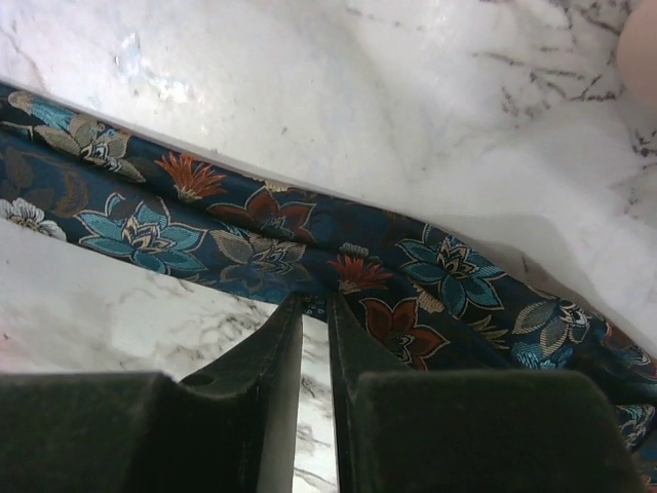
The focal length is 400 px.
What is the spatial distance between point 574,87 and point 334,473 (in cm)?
20.5

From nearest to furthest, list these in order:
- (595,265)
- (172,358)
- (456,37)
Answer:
(456,37)
(595,265)
(172,358)

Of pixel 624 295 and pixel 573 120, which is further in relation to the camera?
pixel 624 295

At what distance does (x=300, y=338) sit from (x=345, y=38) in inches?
3.71

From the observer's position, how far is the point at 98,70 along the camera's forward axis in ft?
0.388

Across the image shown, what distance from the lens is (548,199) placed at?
0.128 meters

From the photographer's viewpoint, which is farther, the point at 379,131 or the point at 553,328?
the point at 553,328

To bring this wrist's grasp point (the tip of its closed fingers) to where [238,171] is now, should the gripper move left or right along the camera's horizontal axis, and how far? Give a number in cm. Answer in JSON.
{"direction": "left", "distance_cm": 2.4}

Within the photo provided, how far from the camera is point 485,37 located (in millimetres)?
107

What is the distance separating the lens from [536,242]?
13.6 cm

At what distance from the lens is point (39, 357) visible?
7.28 inches

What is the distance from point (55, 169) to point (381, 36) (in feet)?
0.367

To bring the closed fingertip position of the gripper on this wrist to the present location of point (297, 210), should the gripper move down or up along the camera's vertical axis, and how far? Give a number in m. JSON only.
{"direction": "up", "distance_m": 0.032}

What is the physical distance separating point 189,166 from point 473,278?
10.2 centimetres

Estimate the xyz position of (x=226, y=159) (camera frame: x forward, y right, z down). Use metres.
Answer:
(0.129, -0.034, -0.028)

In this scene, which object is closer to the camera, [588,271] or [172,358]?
[588,271]

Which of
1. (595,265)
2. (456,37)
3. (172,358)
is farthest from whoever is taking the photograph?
(172,358)

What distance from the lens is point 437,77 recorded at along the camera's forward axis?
11.2 cm

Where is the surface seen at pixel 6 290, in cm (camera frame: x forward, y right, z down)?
(16.5, -13.5, 1.7)

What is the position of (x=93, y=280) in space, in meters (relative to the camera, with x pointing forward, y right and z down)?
(0.159, -0.095, 0.013)

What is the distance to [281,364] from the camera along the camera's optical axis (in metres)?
0.089

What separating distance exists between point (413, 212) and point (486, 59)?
1.93 inches

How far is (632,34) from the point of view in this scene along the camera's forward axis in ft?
0.335

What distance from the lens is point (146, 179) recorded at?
0.133 meters

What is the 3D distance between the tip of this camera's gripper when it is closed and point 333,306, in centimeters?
2.4

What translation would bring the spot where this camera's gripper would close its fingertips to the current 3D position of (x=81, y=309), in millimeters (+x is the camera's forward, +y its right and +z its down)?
(18, -99, 6)

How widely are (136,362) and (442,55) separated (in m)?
0.174
